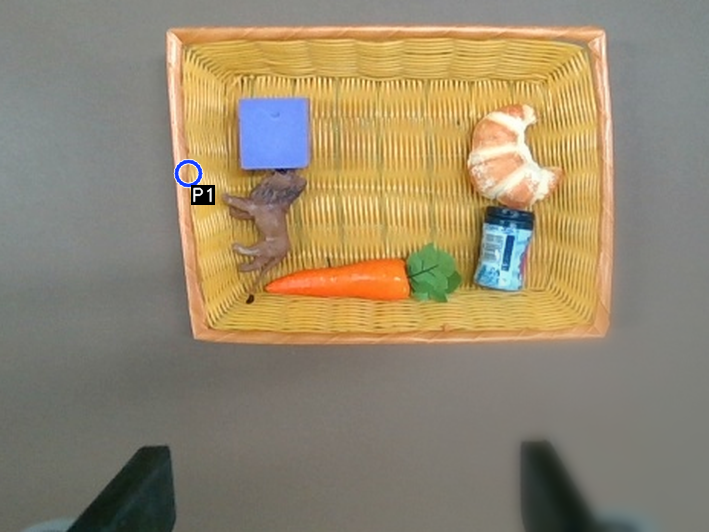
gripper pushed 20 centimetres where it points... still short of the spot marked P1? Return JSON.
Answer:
{"result": true}
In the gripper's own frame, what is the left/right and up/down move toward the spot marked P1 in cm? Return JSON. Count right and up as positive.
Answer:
{"right_cm": -16.6, "up_cm": 7.3}
